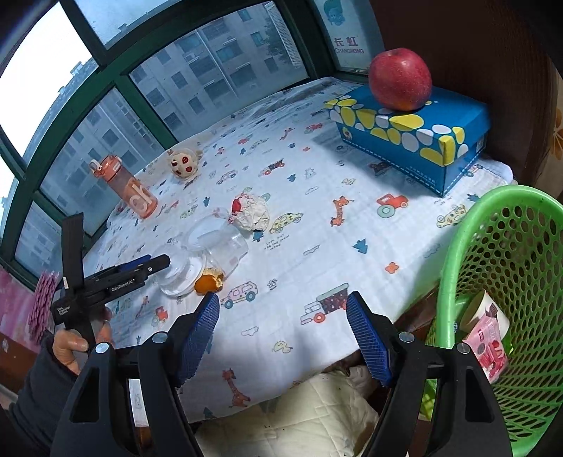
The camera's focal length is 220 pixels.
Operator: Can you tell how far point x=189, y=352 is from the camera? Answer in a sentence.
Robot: Point x=189, y=352 is at a depth of 7.3 centimetres.
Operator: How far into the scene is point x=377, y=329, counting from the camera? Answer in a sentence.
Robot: The camera is separated from point x=377, y=329 by 8.0 centimetres.
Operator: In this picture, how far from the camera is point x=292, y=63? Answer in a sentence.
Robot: In this image, the depth of point x=292, y=63 is roughly 61.0 centimetres.
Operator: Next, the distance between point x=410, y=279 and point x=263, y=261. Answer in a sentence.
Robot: Measured point to point, point x=410, y=279 and point x=263, y=261 are 17.7 centimetres apart.
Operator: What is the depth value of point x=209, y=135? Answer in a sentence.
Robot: Point x=209, y=135 lies at roughly 65.2 centimetres from the camera.
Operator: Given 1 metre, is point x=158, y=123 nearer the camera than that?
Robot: Yes
